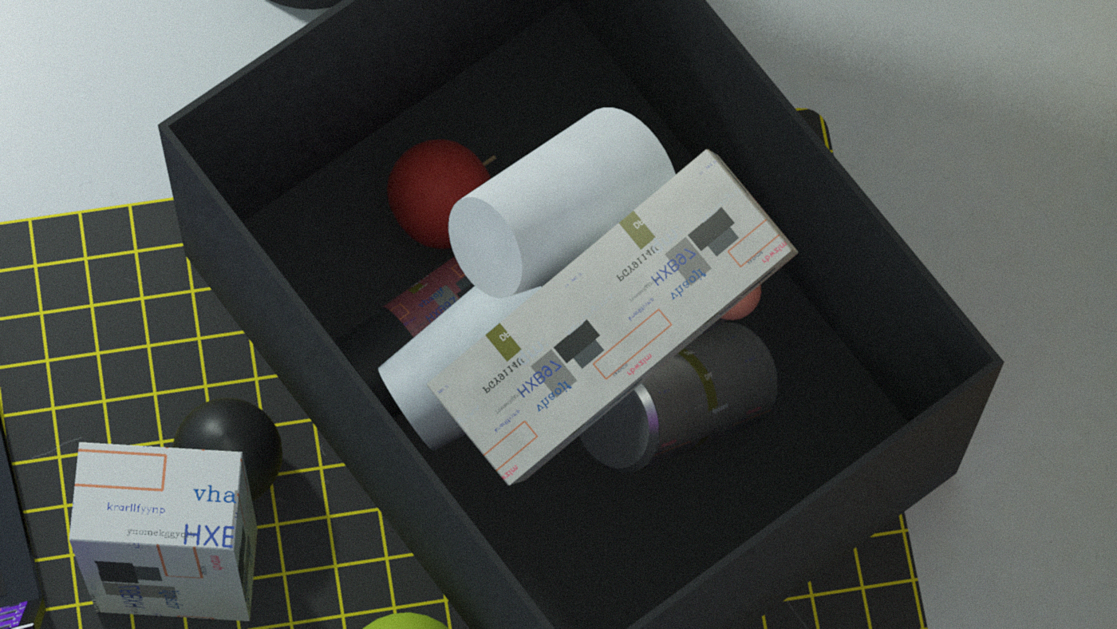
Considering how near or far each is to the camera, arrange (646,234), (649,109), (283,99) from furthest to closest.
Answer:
(649,109), (283,99), (646,234)

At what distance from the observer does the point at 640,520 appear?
229.9 centimetres

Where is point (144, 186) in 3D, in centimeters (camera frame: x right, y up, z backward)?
(-26.2, 8.1, -236.6)

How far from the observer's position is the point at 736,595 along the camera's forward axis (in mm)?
2163

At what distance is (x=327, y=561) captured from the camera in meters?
2.289

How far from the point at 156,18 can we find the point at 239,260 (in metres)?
0.280

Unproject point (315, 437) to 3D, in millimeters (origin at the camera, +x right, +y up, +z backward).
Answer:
(-150, -76, -2315)

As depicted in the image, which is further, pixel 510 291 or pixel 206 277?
pixel 206 277

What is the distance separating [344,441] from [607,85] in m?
0.306

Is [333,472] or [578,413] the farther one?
[333,472]

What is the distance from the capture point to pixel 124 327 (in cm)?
233.5

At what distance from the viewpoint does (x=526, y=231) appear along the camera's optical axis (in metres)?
2.086

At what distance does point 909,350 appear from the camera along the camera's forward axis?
2.230 meters

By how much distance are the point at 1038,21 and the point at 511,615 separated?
0.576m

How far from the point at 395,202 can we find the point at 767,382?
0.256m

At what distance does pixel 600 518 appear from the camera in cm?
229.9

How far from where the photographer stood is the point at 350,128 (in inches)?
92.30
